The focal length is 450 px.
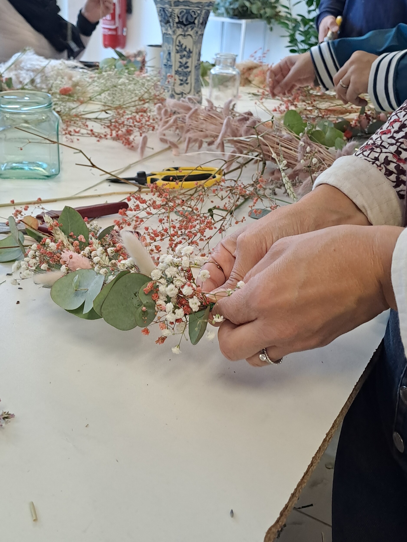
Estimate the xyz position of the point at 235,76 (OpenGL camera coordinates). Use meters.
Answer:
(0.10, 0.63, -1.45)

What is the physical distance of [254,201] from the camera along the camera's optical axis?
28.4 inches

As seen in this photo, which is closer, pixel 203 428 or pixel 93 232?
pixel 203 428

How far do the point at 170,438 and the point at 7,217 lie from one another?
54cm

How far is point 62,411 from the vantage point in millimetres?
427

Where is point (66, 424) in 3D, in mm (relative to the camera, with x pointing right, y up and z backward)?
(-126, -141, -414)

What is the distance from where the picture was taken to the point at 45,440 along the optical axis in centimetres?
40

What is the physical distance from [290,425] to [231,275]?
0.66ft

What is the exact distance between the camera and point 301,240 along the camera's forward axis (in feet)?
1.55

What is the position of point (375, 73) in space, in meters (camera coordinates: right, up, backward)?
(0.40, 0.46, -1.04)

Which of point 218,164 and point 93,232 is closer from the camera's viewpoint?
point 93,232

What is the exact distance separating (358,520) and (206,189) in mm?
583

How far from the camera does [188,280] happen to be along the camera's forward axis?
0.47 m

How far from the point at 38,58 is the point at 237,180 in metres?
1.05

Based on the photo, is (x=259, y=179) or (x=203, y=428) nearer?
(x=203, y=428)

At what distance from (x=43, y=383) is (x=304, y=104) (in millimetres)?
1344

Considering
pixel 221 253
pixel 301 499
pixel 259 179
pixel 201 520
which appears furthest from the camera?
pixel 301 499

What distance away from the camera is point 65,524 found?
33 cm

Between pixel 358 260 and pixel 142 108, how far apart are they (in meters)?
1.09

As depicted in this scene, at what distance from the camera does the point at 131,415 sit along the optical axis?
427 millimetres

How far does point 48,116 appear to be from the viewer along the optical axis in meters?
0.97

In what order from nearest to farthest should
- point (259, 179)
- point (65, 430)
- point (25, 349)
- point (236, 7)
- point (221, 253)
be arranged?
point (65, 430) < point (25, 349) < point (221, 253) < point (259, 179) < point (236, 7)

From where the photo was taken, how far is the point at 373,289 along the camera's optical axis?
0.44 m
